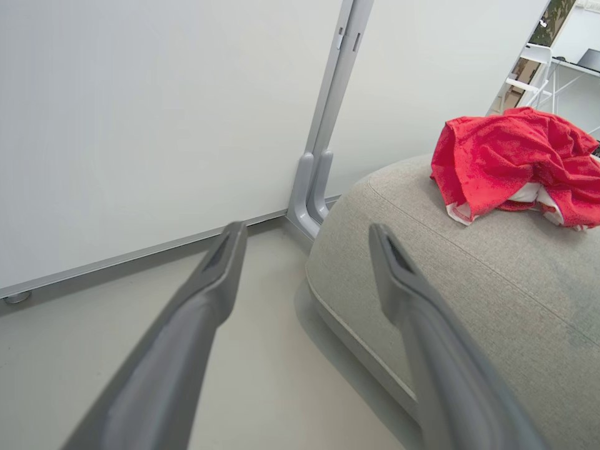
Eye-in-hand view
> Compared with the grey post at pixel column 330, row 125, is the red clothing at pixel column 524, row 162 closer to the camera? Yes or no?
yes
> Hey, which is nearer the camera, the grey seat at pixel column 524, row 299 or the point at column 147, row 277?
That would be the grey seat at pixel column 524, row 299.
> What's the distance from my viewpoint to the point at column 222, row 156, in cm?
About 58.3 centimetres.
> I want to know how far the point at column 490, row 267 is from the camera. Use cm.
Roughly 35.6 centimetres.
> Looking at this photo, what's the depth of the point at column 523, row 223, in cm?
Approximately 39.9 centimetres.
